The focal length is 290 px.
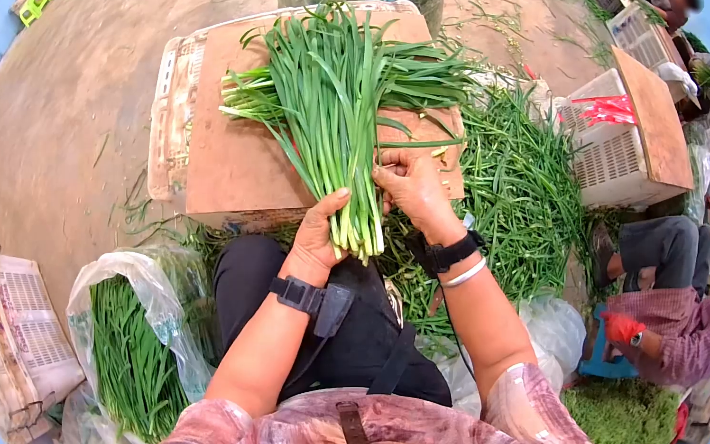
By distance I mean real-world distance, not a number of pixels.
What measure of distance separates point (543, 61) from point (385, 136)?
42.67 inches

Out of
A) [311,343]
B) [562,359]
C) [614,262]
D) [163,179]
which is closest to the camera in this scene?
[311,343]

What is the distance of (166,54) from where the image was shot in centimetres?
44.5

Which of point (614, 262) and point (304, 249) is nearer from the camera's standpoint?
point (304, 249)

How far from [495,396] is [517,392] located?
28mm

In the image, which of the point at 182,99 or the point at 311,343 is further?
the point at 182,99

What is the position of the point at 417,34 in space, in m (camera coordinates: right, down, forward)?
(0.127, -0.362, 0.475)

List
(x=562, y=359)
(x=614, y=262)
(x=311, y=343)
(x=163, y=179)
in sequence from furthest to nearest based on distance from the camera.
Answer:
1. (x=614, y=262)
2. (x=562, y=359)
3. (x=163, y=179)
4. (x=311, y=343)

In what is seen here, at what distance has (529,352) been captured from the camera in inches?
10.62

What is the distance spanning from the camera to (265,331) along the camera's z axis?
30.6 cm

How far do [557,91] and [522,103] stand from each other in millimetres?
270

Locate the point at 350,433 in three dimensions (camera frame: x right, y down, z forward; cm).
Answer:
(-0.2, 19.4, 21.5)

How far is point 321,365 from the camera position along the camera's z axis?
0.408 meters

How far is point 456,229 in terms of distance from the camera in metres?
0.311

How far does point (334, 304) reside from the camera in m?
0.338

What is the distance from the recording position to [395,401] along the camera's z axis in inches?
10.21

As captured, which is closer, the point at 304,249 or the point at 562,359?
the point at 304,249

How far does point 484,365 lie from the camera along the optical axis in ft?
0.975

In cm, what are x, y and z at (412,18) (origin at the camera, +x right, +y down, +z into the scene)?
(12.5, -41.8, 48.7)

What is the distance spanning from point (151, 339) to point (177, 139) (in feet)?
1.432

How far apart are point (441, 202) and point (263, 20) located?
50.0 centimetres

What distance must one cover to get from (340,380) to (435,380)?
15.0cm

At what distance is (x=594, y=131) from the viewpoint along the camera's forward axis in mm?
685
